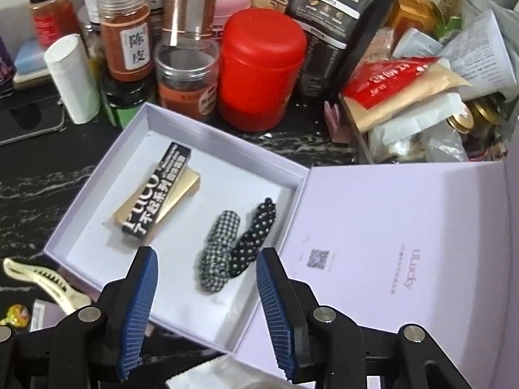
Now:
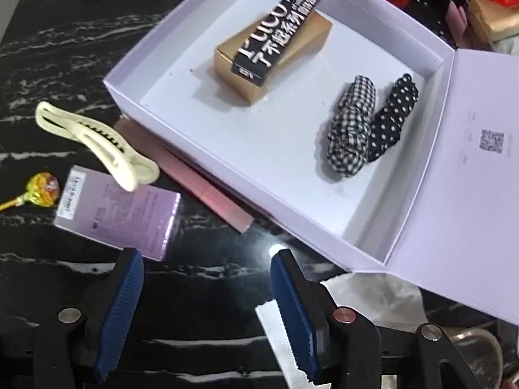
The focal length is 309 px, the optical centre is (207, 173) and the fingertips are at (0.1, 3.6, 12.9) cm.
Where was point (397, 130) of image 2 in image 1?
[253, 251]
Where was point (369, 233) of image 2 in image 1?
[237, 327]
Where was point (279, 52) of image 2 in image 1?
[153, 219]
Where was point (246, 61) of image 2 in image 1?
[129, 231]
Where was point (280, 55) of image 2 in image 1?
[155, 219]
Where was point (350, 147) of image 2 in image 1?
[211, 275]
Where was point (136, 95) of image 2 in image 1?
[67, 249]
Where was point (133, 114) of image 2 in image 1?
[67, 267]
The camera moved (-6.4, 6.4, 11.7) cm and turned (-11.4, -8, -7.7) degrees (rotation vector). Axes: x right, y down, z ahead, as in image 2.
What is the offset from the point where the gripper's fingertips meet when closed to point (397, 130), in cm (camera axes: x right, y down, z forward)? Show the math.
In image 1: (253, 251)
Lens distortion: too large to triangulate
Depth by eye ≈ 21.3 cm
Right of the camera ≈ 15.2 cm
Down from the camera ≈ -3.4 cm
From the fingertips = (right, down, depth) - fingertips = (15.2, -3.4, 21.3) - (0.1, 3.6, 12.9) = (15.1, -7.0, 8.4) cm
Between the fingers? no
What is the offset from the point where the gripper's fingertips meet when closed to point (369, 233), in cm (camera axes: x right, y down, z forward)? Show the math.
In image 1: (237, 327)
Lens distortion: too large to triangulate
Depth by eye ≈ 20.7 cm
Right of the camera ≈ 12.2 cm
Down from the camera ≈ 4.5 cm
From the fingertips = (right, down, depth) - fingertips = (12.2, 4.5, 20.7) - (0.1, 3.6, 12.9) = (12.1, 0.9, 7.8) cm
Between the fingers? no
